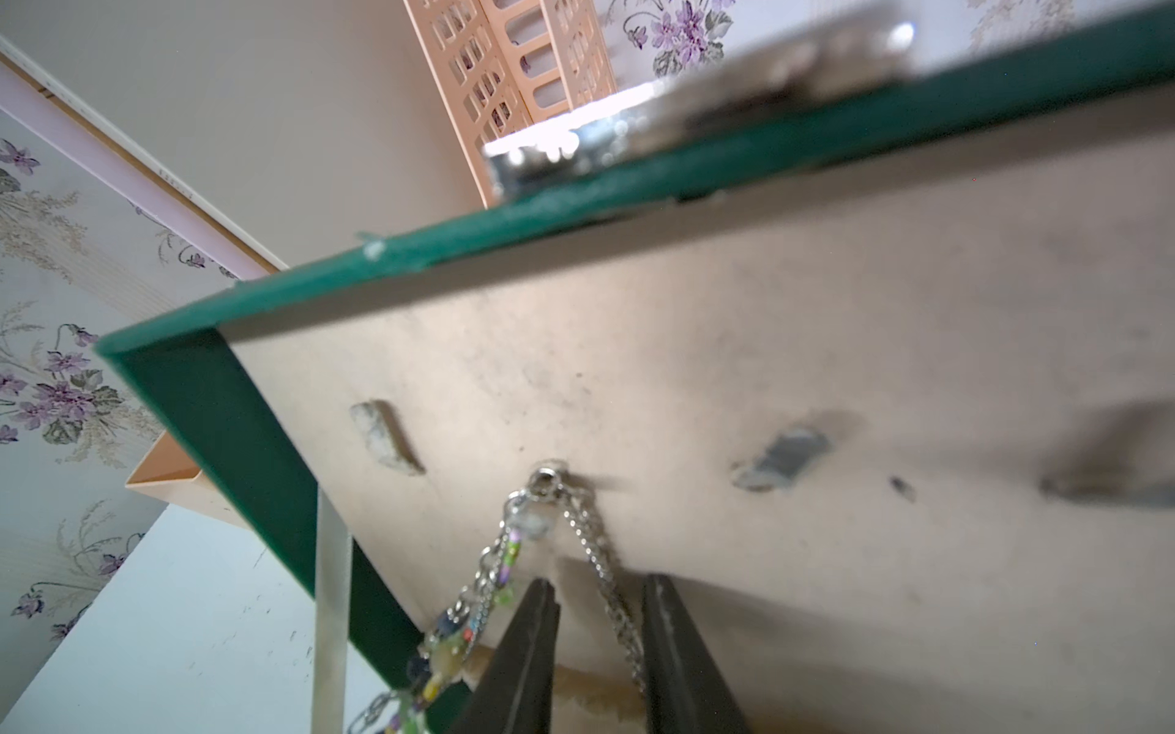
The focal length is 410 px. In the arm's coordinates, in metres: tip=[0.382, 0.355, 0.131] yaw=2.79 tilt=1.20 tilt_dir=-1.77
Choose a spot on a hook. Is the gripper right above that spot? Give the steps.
Hook: at (548, 477)
Where the gripper would land: (593, 599)
Error right in the image ≈ 0.001 m
Error up in the image ≈ 0.014 m
Image right, in the arm's axes = (cos(yaw), sin(yaw)) = (cos(2.79), sin(2.79)) = (-0.939, 0.344)
Image up, in the arm's axes = (-sin(yaw), cos(yaw)) = (-0.344, -0.939)
Move = error right × image right + error up × image up = 0.001 × (-0.939, 0.344) + 0.014 × (-0.344, -0.939) = (-0.006, -0.013) m
Goal = tip + move = (0.382, 0.355) + (-0.006, -0.013) = (0.376, 0.342) m
Distance to move = √((-0.006)² + (-0.013)²) = 0.014 m
Lined up (within 0.02 m)? 0.014 < 0.02, so yes
